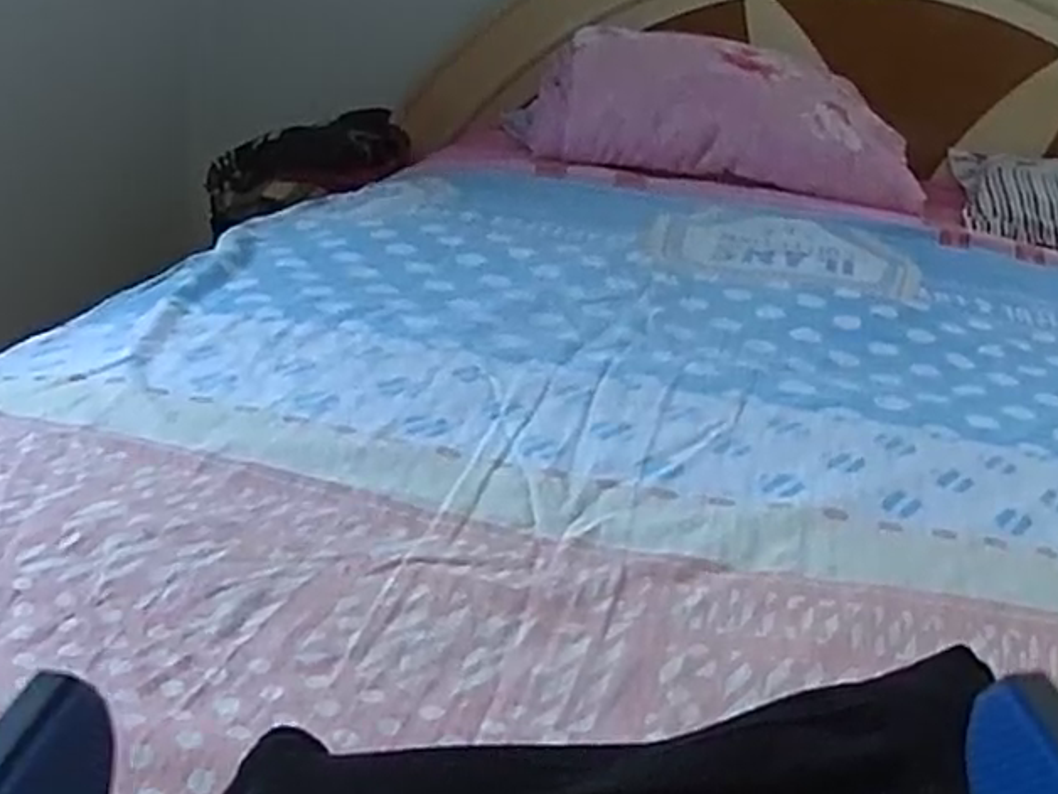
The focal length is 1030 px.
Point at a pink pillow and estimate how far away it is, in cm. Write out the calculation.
Pixel: (644, 100)
Opposite edges: (541, 85), (900, 138)
Size in pixels = √((900 − 541)² + (138 − 85)²) = 363 px
Real size ≈ 57.2 cm
Depth = focal length × real size ÷ size in pixels = 1030 × 57.2 ÷ 363 = 162.3 cm
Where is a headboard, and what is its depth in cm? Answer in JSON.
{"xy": [971, 31], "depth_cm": 171.6}
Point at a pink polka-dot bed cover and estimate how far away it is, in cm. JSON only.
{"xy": [457, 449], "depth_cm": 60.5}
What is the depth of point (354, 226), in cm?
108.1
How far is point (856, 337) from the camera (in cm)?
90.5
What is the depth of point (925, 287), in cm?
110.8
